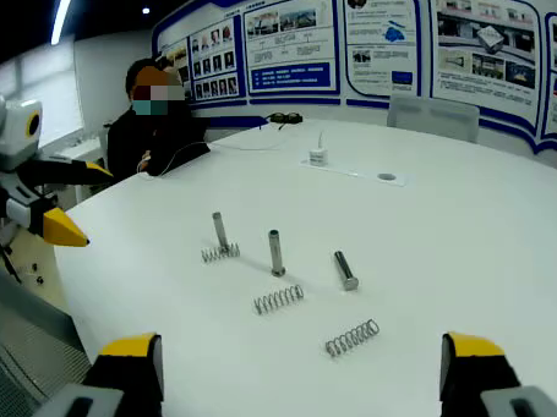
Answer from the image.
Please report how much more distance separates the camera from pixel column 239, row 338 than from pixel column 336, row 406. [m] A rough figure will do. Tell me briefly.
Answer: Roughly 0.07 m.
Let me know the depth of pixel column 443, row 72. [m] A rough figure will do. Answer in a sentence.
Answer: I'd estimate 1.52 m.
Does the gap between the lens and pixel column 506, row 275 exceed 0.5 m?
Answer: No.
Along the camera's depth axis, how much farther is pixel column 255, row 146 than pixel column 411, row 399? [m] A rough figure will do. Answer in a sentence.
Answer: Pixel column 255, row 146 sits 0.70 m further back.
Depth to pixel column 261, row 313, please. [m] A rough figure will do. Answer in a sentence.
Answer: The camera is 0.25 m from pixel column 261, row 313.
